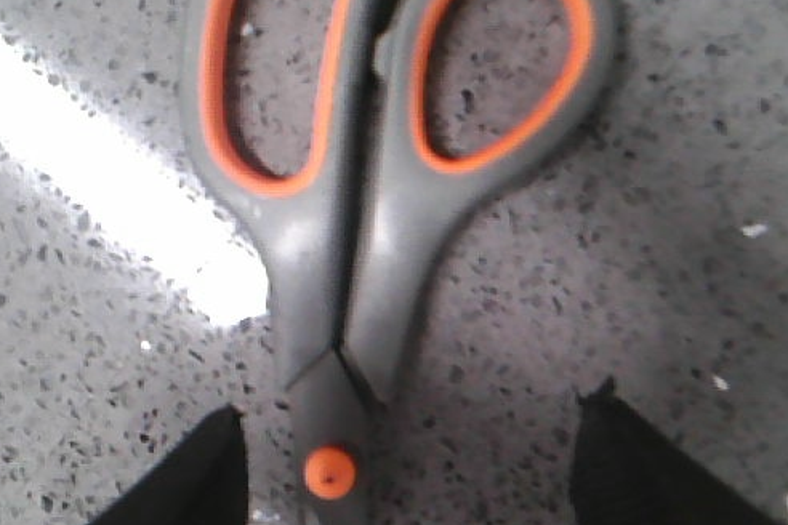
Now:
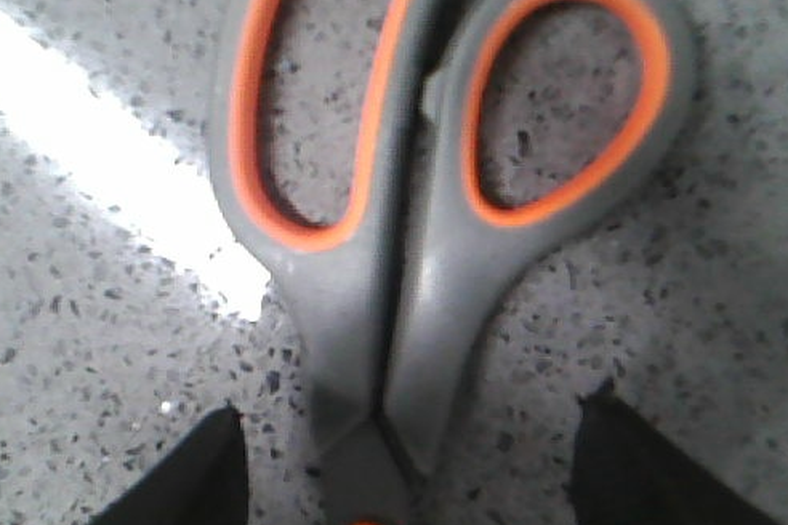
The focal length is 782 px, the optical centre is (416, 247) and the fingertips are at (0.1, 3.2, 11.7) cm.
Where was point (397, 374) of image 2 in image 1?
[356, 310]
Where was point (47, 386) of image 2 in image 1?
[35, 329]
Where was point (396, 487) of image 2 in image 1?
[357, 415]
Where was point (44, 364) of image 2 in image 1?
[32, 308]
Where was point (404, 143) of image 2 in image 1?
[359, 99]
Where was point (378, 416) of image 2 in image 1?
[340, 350]
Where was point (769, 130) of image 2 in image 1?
[686, 87]
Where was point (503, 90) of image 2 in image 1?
[448, 52]
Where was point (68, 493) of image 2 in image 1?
[56, 429]
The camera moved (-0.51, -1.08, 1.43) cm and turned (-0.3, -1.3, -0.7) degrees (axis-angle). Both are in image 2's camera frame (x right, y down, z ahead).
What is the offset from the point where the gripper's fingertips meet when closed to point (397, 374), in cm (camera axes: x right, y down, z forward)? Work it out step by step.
Same point in image 1: (356, 310)
Lens distortion: small
Without the rotation = (356, 310) rotated by (0.3, 1.3, 0.7) degrees = (373, 305)
Parallax in y = 305 - 374 = -69 px
Pixels from centre = 305 - 247 = 58 px
Depth = (focal length * move down - pixels from centre * move ahead) / parallax = (782 * (-1.08) - 58 * 1.43) / (-69) = (-844.56 - 82.94) / (-69) = -927.5 / (-69) = 13.4 cm
Right of the camera = (x - centre x) * depth / focal length = (397 - 416) * 13.4 / 782 = -0.3 cm
Down from the camera = (y - centre y) * depth / focal length = (374 - 247) * 13.4 / 782 = 2.2 cm
Offset = (right, down, depth) - fingertips = (-0.3, 2.2, 13.4) - (0.1, 3.2, 11.7) = (-0.4, -1.0, 1.7) cm
Would the fingertips close on that exact spot? no
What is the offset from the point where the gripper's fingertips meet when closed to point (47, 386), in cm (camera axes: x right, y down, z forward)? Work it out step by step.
Same point in image 1: (35, 329)
Lens distortion: small
Without the rotation = (35, 329) rotated by (0.3, 1.3, 0.7) degrees = (56, 320)
Parallax in y = 320 - 386 = -66 px
Pixels from centre = 320 - 247 = 73 px
Depth = (focal length * move down - pixels from centre * move ahead) / parallax = (782 * (-1.08) - 73 * 1.43) / (-66) = (-844.56 - 104.39) / (-66) = -948.95 / (-66) = 14.4 cm
Right of the camera = (x - centre x) * depth / focal length = (47 - 416) * 14.4 / 782 = -6.8 cm
Down from the camera = (y - centre y) * depth / focal length = (386 - 247) * 14.4 / 782 = 2.6 cm
Offset = (right, down, depth) - fingertips = (-6.8, 2.6, 14.4) - (0.1, 3.2, 11.7) = (-6.9, -0.6, 2.7) cm
Would the fingertips close on that exact spot? no
